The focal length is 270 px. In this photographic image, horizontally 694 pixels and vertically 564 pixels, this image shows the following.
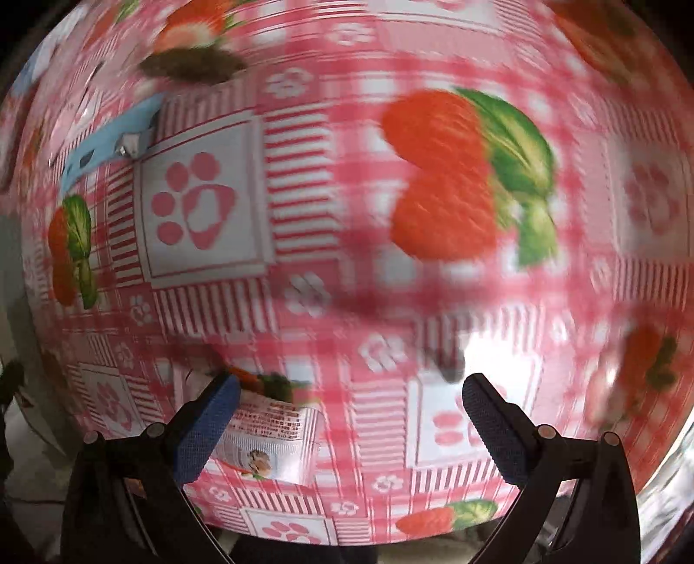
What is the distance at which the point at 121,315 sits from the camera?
0.14 m

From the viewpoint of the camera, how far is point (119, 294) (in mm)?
140

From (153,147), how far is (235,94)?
6.1 centimetres

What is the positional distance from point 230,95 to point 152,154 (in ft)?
0.20

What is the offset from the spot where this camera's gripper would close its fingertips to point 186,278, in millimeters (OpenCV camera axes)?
(-94, -51, 5)

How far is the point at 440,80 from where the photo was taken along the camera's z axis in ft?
0.32

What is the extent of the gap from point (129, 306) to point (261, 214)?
12.0 centimetres

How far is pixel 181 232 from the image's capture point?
0.417ft

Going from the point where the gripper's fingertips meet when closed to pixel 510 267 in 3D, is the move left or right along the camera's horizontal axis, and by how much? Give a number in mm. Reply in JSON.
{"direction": "right", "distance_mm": 87}

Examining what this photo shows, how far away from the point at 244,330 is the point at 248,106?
0.408 feet

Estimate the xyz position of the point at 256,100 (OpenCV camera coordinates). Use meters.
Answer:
(-0.048, -0.107, 0.106)

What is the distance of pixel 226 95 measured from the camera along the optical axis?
4.10 inches

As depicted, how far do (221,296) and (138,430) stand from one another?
0.608 feet

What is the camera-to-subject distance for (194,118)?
4.23 inches

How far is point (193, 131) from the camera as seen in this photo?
0.11m

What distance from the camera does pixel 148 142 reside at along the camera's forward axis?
110mm

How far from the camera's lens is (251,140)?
4.44 inches

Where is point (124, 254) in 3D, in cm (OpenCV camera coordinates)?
(-14.9, -3.3, 13.2)

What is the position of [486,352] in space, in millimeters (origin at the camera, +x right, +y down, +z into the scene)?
(81, 28, 140)

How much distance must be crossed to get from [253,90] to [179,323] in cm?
14.3

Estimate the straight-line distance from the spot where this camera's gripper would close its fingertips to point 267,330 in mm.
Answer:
51
